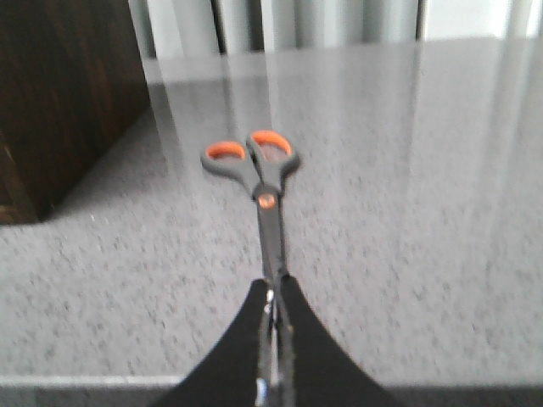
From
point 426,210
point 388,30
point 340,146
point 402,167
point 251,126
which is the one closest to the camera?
point 426,210

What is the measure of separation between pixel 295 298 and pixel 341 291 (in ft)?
0.393

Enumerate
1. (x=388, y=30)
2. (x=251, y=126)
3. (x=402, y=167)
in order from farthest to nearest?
(x=388, y=30), (x=251, y=126), (x=402, y=167)

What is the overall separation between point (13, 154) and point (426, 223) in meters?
0.260

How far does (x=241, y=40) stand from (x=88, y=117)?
0.443 m

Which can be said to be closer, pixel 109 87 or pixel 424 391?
pixel 424 391

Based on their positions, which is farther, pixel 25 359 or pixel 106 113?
pixel 106 113

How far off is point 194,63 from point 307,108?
307 mm

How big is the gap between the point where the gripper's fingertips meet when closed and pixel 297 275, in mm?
110

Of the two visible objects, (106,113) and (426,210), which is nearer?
(426,210)

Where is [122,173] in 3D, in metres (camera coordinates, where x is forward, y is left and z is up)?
(0.348, 0.127, 0.018)

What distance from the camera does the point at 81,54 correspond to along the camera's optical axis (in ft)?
1.126

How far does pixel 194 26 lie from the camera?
0.719 m

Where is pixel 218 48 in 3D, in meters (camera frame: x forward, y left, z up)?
(0.754, 0.102, 0.264)

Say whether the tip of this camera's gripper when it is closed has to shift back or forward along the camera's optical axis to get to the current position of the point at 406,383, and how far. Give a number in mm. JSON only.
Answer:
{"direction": "forward", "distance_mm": 49}

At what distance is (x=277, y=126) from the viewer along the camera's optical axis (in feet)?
1.391

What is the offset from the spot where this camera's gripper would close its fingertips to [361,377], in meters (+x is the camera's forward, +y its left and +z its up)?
(-0.048, -0.014, 0.002)

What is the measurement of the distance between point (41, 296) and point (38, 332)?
27 millimetres

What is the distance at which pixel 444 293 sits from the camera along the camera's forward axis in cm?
20.6

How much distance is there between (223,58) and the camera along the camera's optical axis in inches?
27.88

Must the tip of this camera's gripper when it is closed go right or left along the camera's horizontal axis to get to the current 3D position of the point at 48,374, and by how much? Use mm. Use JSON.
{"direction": "left", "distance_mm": 99}

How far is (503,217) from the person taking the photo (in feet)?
0.847

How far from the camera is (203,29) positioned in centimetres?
72.4

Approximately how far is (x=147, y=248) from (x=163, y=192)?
0.229ft

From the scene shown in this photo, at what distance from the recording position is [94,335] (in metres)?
0.199

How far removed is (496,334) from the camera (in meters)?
0.183

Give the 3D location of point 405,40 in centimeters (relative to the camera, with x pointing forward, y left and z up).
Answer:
(72.7, -22.6, 26.9)
